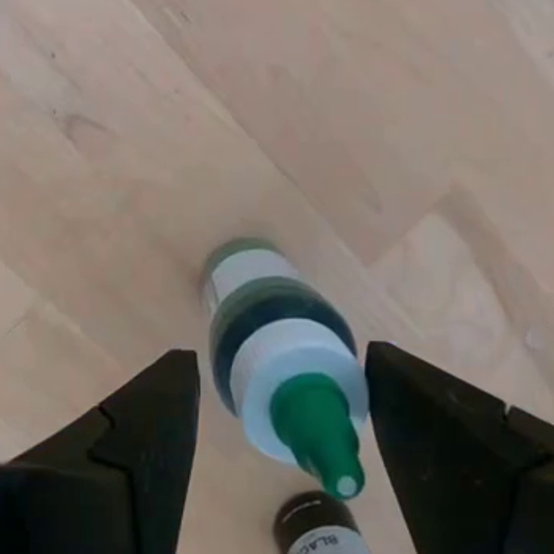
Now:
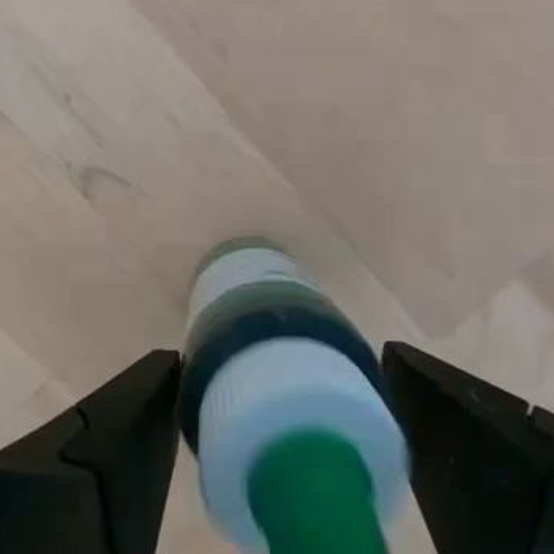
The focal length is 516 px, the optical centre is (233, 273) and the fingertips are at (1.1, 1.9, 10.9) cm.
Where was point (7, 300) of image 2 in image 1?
[1, 231]
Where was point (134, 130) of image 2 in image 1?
[112, 84]
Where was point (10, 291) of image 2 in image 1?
[4, 223]
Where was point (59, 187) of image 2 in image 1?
[46, 132]
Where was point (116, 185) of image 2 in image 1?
[96, 130]
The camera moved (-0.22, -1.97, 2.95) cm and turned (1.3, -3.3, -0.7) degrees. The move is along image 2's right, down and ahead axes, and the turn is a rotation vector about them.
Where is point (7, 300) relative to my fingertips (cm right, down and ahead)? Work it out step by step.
Same point in image 1: (1, 231)
Lens distortion: small
Corrected for the turn = (1, 231) rotated by (-1.3, 3.3, 0.7) degrees = (37, 241)
Shift in y = 241 - 300 = -59 px
Pixels from centre = 241 - 273 = -32 px
Depth = (focal length * move down - pixels from centre * move ahead) / shift = (516 * (-1.97) - (-32) * 2.95) / (-59) = (-1016.52 - (-94.4)) / (-59) = -922.12 / (-59) = 15.6 cm
Right of the camera = (x - centre x) * depth / focal length = (7 - 233) * 15.6 / 516 = -6.8 cm
Down from the camera = (y - centre y) * depth / focal length = (300 - 273) * 15.6 / 516 = 0.8 cm
From the fingertips = (right, down, depth) - fingertips = (-6.8, 0.8, 15.6) - (1.1, 1.9, 10.9) = (-7.9, -1.1, 4.7) cm
Would closing now pinch that exact spot? no
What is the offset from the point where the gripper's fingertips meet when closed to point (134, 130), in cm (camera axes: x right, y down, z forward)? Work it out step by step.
Same point in image 1: (112, 84)
Lens distortion: small
Corrected for the turn = (112, 84) rotated by (-1.3, 3.3, 0.7) degrees = (146, 98)
Shift in y = 98 - 130 = -32 px
Pixels from centre = 98 - 273 = -175 px
Depth = (focal length * move down - pixels from centre * move ahead) / shift = (516 * (-1.97) - (-175) * 2.95) / (-32) = (-1016.52 - (-516.25)) / (-32) = -500.27 / (-32) = 15.6 cm
Right of the camera = (x - centre x) * depth / focal length = (134 - 233) * 15.6 / 516 = -3.0 cm
Down from the camera = (y - centre y) * depth / focal length = (130 - 273) * 15.6 / 516 = -4.3 cm
From the fingertips = (right, down, depth) - fingertips = (-3.0, -4.3, 15.6) - (1.1, 1.9, 10.9) = (-4.1, -6.2, 4.7) cm
Would closing now pinch that exact spot? no
